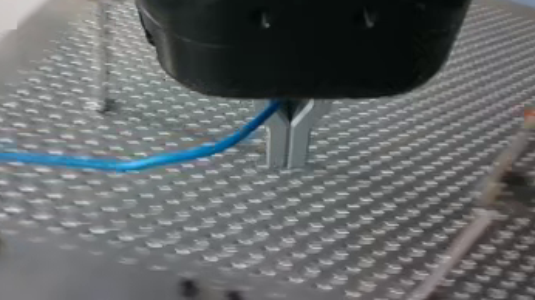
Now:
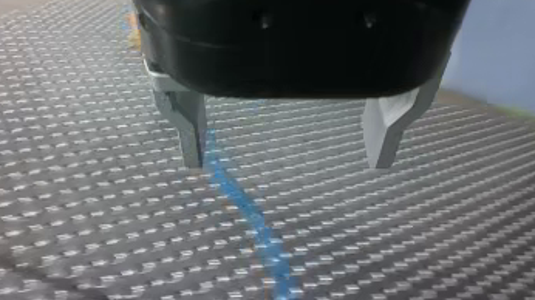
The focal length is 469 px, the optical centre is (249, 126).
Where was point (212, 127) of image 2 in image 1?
hidden
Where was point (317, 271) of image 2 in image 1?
[441, 139]
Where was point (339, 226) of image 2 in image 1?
[445, 110]
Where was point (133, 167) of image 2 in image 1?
hidden
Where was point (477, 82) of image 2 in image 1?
out of view
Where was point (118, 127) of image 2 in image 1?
hidden
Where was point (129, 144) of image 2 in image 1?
hidden
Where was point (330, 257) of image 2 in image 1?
[446, 130]
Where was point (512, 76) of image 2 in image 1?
out of view
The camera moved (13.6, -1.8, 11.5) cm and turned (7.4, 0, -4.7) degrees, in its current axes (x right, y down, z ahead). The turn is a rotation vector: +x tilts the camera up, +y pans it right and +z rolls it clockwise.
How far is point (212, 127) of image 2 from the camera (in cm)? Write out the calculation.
In image 1: hidden, so can't triangulate
Depth ~ 47.7 cm
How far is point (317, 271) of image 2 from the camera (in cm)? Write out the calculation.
In image 1: (441, 139)
Lens distortion: small
Corrected for the turn = (441, 139) rotated by (-7.4, 0, 4.7) degrees = (439, 216)
Parallax in x = 439 - 317 = 122 px
Pixels from centre = 439 - 249 = 190 px
Depth = (focal length * move right - pixels from centre * move ahead) / parallax = (469 * 13.6 - 190 * 11.5) / 122 = (6378.4 - 2185) / 122 = 4193.4 / 122 = 34.4 cm
